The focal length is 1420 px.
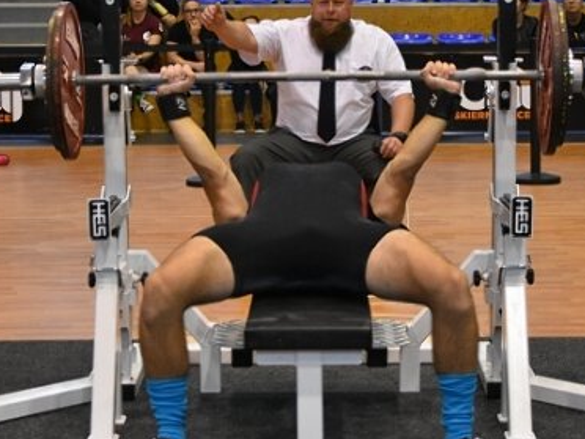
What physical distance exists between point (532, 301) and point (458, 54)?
5060mm

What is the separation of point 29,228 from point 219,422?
3516mm

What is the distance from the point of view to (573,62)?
4131mm

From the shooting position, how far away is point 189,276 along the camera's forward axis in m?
3.78

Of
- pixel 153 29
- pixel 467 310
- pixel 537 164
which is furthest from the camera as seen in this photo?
pixel 153 29

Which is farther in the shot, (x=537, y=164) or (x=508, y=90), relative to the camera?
(x=537, y=164)

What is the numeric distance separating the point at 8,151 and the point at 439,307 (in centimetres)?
736

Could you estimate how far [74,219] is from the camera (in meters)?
7.91

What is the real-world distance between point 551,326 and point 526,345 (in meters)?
1.28

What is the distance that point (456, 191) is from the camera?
8.68 meters

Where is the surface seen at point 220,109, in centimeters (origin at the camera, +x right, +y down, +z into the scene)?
(-58, -90, 1158)

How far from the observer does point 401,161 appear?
15.0 feet

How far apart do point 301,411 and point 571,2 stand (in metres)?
7.69

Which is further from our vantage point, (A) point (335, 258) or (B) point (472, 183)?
(B) point (472, 183)

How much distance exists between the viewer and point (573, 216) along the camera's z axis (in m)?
7.82

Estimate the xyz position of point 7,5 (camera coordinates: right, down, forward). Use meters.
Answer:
(-2.75, -2.06, 13.62)

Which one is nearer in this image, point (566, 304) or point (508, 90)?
point (508, 90)

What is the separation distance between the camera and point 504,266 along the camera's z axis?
14.3 feet

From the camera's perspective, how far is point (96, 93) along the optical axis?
387 inches

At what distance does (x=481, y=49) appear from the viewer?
10707 mm

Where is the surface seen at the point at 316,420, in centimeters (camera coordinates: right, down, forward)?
(6, 52, 371)

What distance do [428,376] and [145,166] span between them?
5349 mm

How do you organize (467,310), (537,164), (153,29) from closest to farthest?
(467,310) → (537,164) → (153,29)
